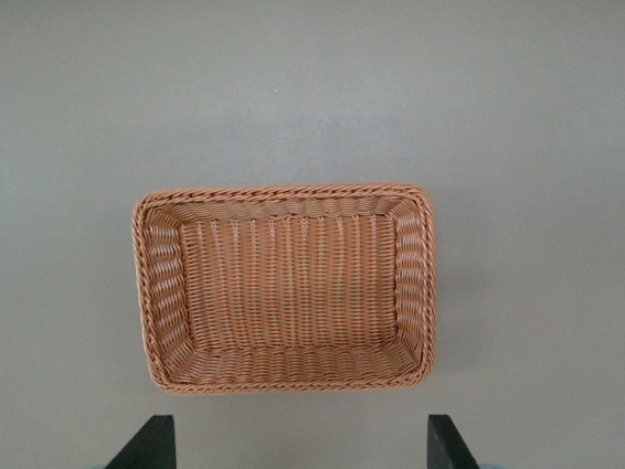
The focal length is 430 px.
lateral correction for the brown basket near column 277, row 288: 5.6 centimetres left.
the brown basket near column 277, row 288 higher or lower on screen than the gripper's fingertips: Higher.
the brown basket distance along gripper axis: 38.6 centimetres.
